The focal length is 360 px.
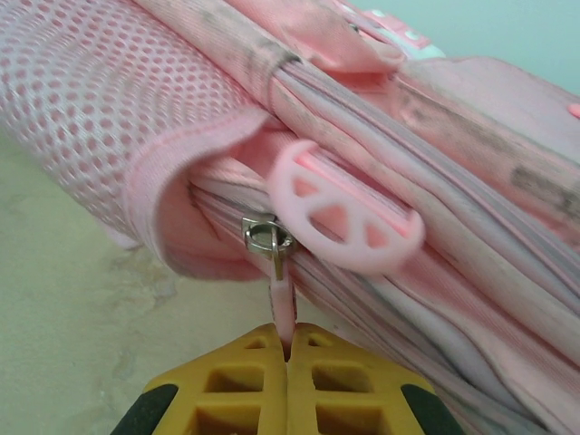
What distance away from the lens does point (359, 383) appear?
0.071 meters

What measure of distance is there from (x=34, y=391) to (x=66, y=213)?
0.363 ft

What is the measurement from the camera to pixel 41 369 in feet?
0.505

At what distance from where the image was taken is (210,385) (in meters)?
0.067

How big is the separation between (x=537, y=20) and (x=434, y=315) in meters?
0.479

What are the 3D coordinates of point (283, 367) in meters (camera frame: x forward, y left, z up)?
(0.070, 0.002, -0.030)

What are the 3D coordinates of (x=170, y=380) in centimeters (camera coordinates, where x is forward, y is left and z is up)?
(6.6, 2.3, -3.1)

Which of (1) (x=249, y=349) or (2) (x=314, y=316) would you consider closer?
(1) (x=249, y=349)

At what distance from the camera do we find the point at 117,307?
17.9 centimetres

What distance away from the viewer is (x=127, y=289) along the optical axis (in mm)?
187

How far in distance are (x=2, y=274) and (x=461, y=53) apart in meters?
0.524

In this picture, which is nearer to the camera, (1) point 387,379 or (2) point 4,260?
(1) point 387,379

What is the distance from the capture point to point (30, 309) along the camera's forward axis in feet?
0.568

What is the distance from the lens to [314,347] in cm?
8.0

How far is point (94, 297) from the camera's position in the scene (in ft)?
0.596

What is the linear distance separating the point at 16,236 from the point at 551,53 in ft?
1.811

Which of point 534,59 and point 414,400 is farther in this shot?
point 534,59
